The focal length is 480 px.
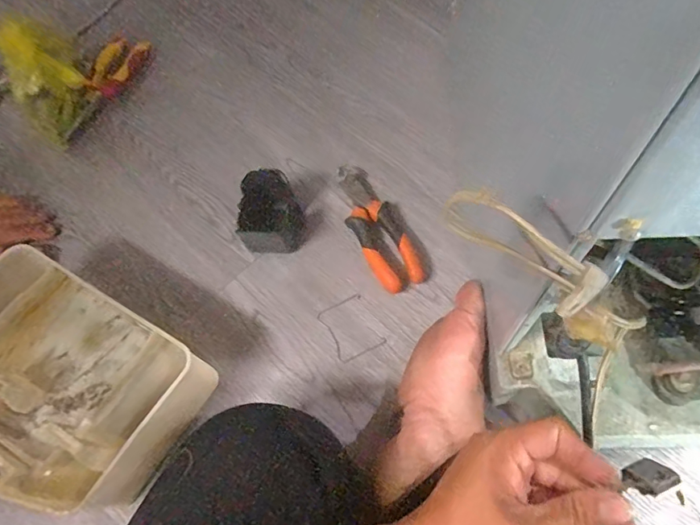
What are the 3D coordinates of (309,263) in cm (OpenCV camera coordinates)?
(-4.7, 0.2, 58.1)

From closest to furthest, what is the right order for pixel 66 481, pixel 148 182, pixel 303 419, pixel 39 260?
pixel 303 419 → pixel 66 481 → pixel 39 260 → pixel 148 182

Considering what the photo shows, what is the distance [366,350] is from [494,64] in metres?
0.426

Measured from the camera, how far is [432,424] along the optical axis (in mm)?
426

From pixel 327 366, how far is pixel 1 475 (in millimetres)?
290

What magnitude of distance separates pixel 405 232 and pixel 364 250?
5.5 centimetres

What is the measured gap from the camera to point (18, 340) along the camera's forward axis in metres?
0.502

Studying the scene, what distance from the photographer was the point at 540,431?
10.94 inches

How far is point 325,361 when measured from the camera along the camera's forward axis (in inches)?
20.66

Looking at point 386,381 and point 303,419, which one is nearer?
point 303,419

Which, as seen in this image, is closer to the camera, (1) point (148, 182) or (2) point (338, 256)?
(2) point (338, 256)

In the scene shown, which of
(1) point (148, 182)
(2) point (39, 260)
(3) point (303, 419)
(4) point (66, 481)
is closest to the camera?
(3) point (303, 419)

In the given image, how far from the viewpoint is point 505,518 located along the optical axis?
257 millimetres

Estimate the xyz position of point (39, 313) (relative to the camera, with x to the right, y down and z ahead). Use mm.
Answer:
(-306, 51, 509)

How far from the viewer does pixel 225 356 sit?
0.554 metres

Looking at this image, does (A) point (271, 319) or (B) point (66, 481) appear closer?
(B) point (66, 481)

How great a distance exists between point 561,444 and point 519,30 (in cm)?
54.8

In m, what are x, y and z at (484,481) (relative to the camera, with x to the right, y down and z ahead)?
(0.076, 0.124, 0.266)

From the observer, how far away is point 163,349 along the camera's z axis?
49.0 centimetres

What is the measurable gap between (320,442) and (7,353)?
0.323 m

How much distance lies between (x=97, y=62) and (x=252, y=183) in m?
0.375

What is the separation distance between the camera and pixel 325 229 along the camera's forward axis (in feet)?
1.946

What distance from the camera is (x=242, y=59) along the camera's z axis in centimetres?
72.1
